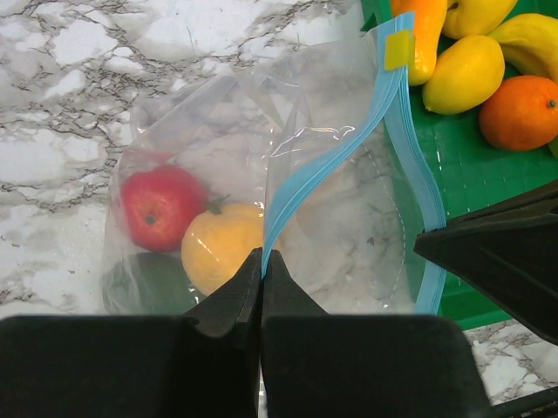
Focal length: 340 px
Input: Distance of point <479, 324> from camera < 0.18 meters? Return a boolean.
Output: False
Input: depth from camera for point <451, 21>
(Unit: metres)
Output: 0.345 meters.
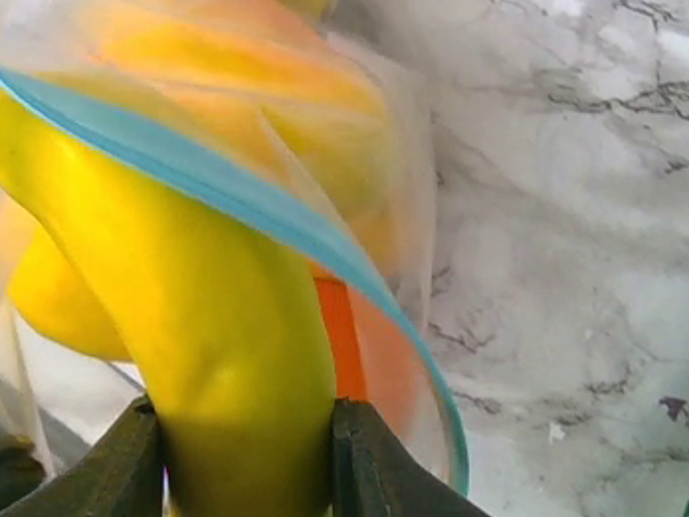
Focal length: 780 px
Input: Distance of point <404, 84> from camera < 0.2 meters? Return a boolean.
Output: False
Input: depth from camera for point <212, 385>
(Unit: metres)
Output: 0.123 meters.
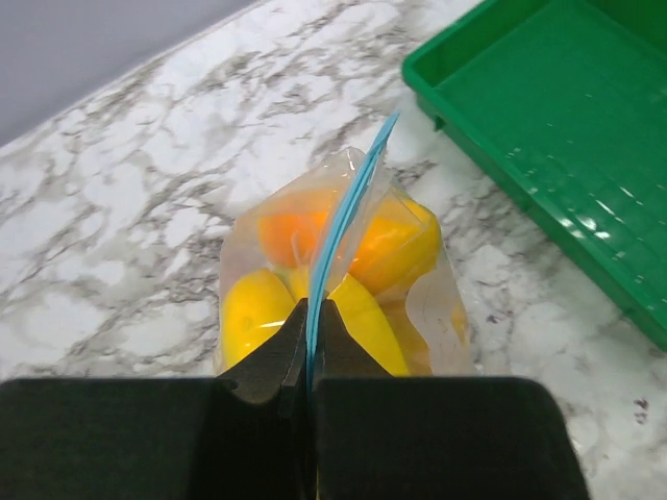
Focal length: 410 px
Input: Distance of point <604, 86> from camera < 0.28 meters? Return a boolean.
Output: False
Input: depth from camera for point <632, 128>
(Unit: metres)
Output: 0.404 meters.
